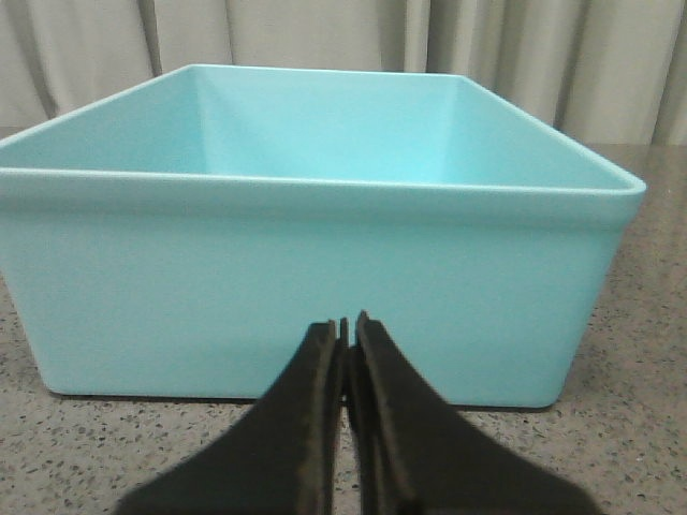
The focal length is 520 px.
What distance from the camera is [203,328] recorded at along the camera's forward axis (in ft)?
0.663

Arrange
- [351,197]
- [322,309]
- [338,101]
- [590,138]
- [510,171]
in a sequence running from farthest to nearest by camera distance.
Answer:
1. [590,138]
2. [338,101]
3. [510,171]
4. [322,309]
5. [351,197]

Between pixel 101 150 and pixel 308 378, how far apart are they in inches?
9.28

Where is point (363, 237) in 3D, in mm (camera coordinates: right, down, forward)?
(7, 1, 183)

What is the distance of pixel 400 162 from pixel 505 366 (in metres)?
0.301

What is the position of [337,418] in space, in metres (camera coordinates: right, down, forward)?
(-0.001, 0.039, 0.111)

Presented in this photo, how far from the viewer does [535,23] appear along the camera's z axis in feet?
2.131

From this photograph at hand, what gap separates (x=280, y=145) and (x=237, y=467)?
434 millimetres

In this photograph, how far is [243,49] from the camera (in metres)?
0.633

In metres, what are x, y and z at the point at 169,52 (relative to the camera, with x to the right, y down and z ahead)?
(-0.202, -0.210, 0.611)

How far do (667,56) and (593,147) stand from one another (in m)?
0.136

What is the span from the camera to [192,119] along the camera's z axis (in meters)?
0.445

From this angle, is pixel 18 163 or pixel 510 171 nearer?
pixel 18 163

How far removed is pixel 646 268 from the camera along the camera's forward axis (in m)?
0.356

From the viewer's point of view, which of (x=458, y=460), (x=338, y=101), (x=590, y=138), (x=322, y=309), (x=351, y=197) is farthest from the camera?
(x=590, y=138)

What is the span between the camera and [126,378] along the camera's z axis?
214 mm

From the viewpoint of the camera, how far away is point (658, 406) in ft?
0.758

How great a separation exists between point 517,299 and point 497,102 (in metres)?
0.190

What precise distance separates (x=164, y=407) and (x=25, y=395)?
0.197ft

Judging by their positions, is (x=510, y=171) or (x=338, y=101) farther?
(x=338, y=101)

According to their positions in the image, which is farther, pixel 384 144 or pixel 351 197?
pixel 384 144

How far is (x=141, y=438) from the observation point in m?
0.203

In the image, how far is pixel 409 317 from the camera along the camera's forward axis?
200 millimetres
